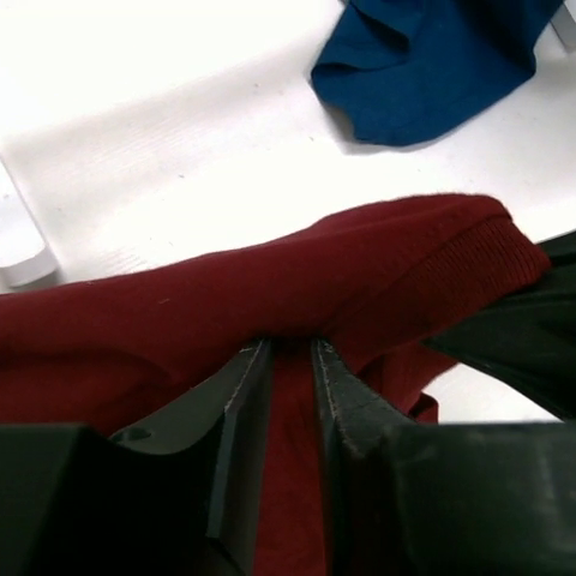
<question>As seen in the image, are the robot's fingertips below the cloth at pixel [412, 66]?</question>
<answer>Yes</answer>
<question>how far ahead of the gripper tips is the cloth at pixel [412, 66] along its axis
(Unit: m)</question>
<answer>0.293 m</answer>
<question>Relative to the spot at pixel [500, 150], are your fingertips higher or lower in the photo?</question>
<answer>Lower</answer>
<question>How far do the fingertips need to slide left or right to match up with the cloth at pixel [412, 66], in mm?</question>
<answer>Right: 91 mm</answer>
